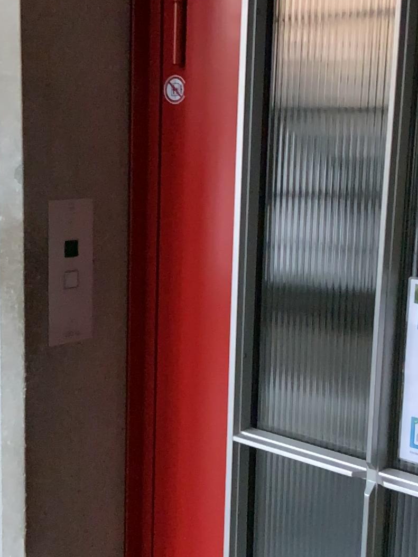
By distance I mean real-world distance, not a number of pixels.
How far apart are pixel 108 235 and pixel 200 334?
25cm

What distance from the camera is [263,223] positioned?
2.02 meters

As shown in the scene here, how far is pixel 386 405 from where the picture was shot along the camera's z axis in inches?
55.3

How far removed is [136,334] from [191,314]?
0.47 ft

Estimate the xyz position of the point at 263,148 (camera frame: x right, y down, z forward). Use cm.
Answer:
(13, -32, 207)

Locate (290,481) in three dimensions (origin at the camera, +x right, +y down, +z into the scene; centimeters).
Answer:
(25, 61, 260)

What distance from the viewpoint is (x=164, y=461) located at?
1.66 metres

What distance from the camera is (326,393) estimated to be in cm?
256

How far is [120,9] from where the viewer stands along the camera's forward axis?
149 cm

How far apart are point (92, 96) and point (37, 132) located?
0.44ft

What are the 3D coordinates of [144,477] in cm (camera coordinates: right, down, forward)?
(-13, 40, 169)

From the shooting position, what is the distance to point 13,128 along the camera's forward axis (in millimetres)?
1389

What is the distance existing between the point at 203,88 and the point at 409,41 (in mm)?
369

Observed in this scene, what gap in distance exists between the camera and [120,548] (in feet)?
5.55

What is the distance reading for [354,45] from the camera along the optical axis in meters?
2.31

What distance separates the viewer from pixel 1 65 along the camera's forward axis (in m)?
1.40
